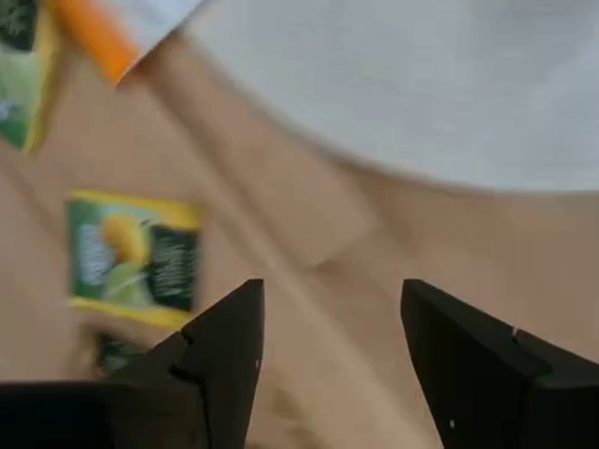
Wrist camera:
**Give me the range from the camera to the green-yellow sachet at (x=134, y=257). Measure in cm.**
20.9 cm

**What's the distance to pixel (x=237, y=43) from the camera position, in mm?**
174 mm

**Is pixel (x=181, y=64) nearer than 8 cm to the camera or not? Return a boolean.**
false

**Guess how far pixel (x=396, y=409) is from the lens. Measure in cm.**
18.7 cm

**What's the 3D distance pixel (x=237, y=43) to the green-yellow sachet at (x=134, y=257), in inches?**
4.6 in

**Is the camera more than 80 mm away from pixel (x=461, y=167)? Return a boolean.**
true

